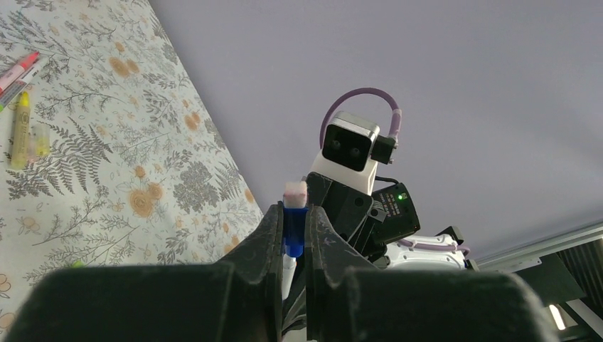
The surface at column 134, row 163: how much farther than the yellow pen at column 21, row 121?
around 5.6 in
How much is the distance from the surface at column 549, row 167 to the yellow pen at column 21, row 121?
around 39.5 in
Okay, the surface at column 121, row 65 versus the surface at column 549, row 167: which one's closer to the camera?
the surface at column 121, row 65
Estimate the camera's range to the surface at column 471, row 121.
around 29.2 in
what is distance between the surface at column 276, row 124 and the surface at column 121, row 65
around 14.7 in
